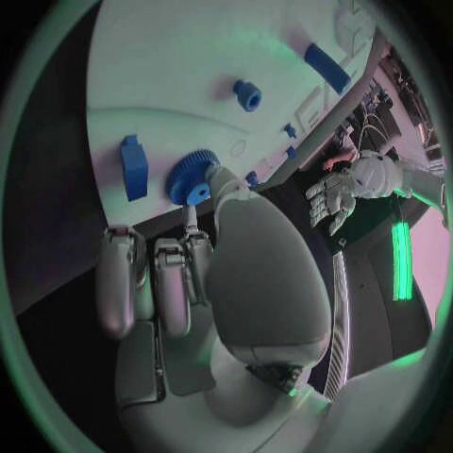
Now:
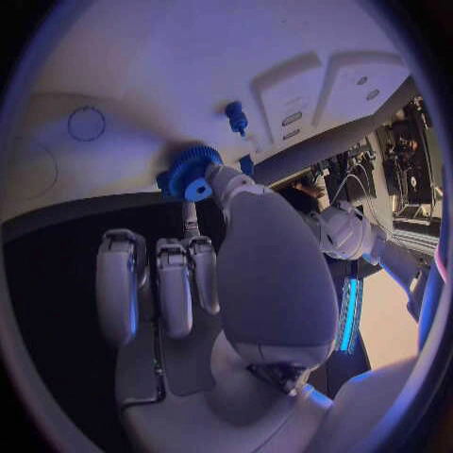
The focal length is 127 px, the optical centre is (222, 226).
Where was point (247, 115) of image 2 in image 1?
[293, 125]
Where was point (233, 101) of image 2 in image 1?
[288, 122]
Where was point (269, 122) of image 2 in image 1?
[303, 123]
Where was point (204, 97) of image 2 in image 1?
[278, 126]
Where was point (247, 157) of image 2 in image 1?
[290, 147]
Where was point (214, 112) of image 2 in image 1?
[280, 130]
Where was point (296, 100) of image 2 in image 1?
[314, 107]
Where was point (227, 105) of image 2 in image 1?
[285, 125]
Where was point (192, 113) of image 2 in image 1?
[272, 134]
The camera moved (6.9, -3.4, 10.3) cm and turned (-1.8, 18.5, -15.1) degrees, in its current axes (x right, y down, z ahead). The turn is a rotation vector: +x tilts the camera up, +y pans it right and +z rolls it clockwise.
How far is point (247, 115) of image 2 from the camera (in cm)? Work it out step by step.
Same point in image 1: (293, 125)
Lens distortion: too large to triangulate
Depth by eye ≈ 9.9 cm
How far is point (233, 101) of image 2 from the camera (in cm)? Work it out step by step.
Same point in image 1: (288, 122)
Lens distortion: too large to triangulate
Depth by eye ≈ 7.9 cm
